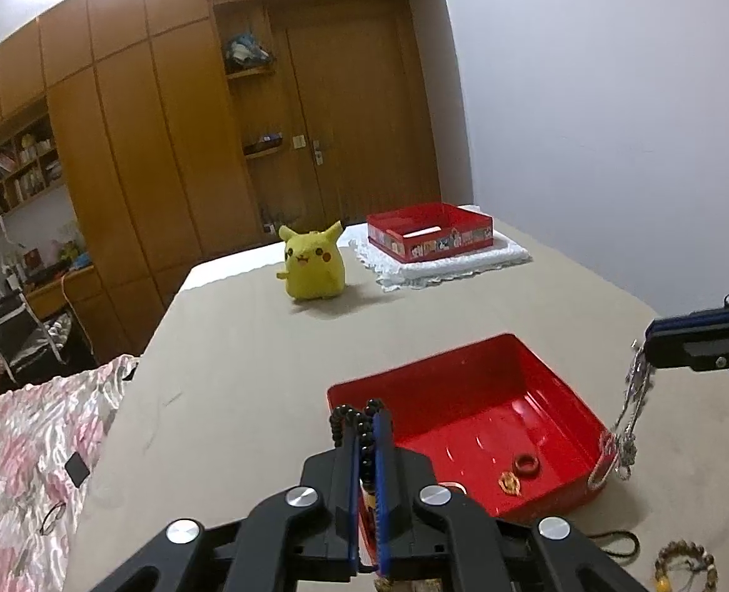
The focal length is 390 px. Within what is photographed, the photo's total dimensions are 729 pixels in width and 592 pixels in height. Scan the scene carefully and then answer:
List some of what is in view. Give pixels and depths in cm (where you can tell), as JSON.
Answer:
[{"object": "beige table", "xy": [252, 371], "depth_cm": 60.4}, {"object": "shallow red plastic tray", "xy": [547, 378], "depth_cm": 40.5}, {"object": "gold ornament", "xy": [509, 483], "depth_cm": 34.0}, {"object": "silver metal chain", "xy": [631, 416]}]

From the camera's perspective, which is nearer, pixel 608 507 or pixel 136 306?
pixel 608 507

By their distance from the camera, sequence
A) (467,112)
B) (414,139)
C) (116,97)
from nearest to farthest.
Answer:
(116,97)
(467,112)
(414,139)

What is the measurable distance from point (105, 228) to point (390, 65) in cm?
221.5

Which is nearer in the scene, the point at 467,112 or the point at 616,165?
the point at 616,165

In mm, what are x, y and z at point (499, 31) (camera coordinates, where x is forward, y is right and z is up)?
(1449, 647, 1294)

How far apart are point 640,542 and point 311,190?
2.74m

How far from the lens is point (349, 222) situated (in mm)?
2870

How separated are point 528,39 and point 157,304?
8.172ft

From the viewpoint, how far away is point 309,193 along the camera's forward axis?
2.69 meters

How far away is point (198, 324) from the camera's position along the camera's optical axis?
2.612ft

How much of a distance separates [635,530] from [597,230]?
1.34 m

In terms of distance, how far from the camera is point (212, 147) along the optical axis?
1883mm

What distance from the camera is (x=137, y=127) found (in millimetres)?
1720

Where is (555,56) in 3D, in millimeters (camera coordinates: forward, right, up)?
(1174, 755, 973)

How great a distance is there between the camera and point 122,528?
33.9 centimetres

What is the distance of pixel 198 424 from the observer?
501 mm

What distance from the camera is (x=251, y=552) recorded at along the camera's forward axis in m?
0.06
